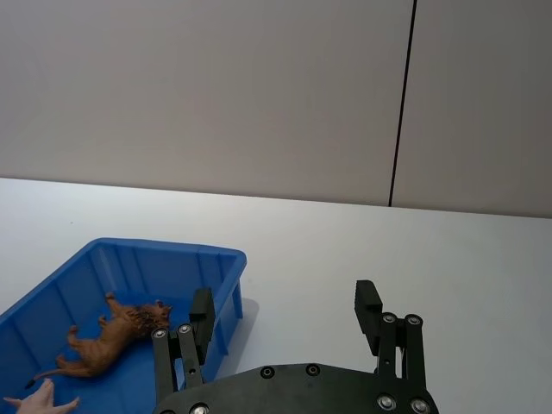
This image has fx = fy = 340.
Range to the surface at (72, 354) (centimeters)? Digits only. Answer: 32.4
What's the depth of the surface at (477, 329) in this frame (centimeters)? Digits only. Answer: 33.5
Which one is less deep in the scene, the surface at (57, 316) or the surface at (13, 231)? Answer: surface at (57, 316)
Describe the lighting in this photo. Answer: Soft, even and slightly dim
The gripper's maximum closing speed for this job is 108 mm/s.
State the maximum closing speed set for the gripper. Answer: The maximum closing speed is 108 mm/s.
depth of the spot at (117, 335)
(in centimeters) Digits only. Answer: 31.2
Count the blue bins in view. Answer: There is one blue bin.
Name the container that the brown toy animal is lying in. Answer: The blue plastic bin
